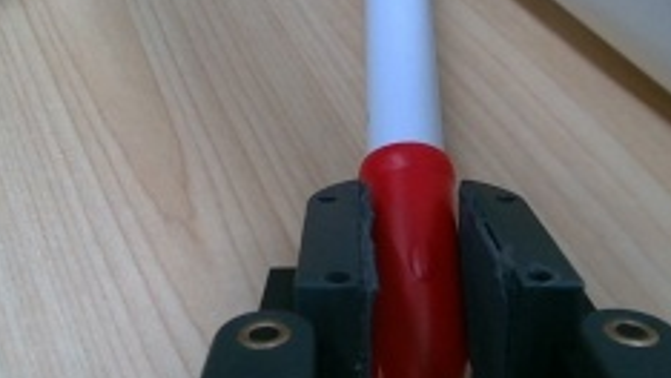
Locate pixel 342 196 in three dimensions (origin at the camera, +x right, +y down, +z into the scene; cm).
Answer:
(0.1, 0.1, 9.2)

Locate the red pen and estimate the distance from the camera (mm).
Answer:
(402, 115), 105 mm

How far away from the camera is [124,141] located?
5.26 inches

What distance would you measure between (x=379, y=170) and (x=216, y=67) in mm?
63

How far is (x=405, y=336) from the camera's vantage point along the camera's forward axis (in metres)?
0.084

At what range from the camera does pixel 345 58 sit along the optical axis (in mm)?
146

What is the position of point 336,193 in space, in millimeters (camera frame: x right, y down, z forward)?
(0, 1, 93)

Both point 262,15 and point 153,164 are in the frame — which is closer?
point 153,164

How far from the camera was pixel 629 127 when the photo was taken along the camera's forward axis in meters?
0.137

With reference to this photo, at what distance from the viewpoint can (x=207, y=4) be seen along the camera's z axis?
155 mm

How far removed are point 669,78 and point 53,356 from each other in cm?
13.2

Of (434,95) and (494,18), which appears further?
(494,18)

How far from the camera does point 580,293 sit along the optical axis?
0.069 metres

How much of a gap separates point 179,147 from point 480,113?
0.217 ft

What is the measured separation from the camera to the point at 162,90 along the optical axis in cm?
14.1

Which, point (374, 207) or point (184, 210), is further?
point (184, 210)

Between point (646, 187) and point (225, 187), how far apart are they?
0.088 m

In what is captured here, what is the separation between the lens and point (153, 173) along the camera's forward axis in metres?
0.130
